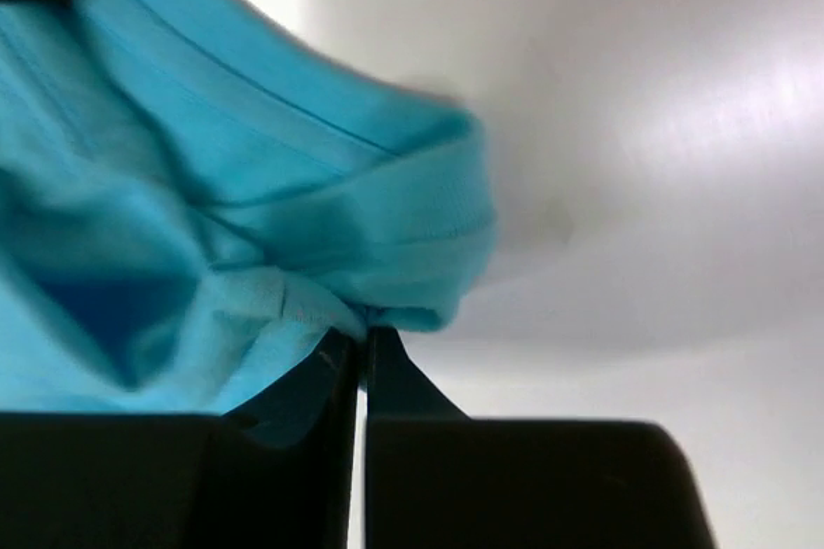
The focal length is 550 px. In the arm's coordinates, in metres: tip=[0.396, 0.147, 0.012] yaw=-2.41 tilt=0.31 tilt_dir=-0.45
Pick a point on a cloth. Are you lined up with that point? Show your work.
Cloth: at (171, 196)
Going straight down, the gripper lands at: (367, 317)
Gap right in the picture ≈ -0.045 m
Gap up in the picture ≈ 0.037 m
Picture right, in the arm's axes = (cos(yaw), sin(yaw)) = (cos(-2.41), sin(-2.41)) = (-0.744, -0.668)
Picture up, in the arm's axes = (-sin(yaw), cos(yaw)) = (0.668, -0.744)
Move = gap right · picture right + gap up · picture up = -0.045 · (-0.744, -0.668) + 0.037 · (0.668, -0.744) = (0.058, 0.003) m
New position = tip + move = (0.396, 0.147) + (0.058, 0.003) = (0.454, 0.150) m
Length of the move = √(0.058² + 0.003²) = 0.058 m
Lined up (within 0.02 m)? 0.058 ≥ 0.02, so no
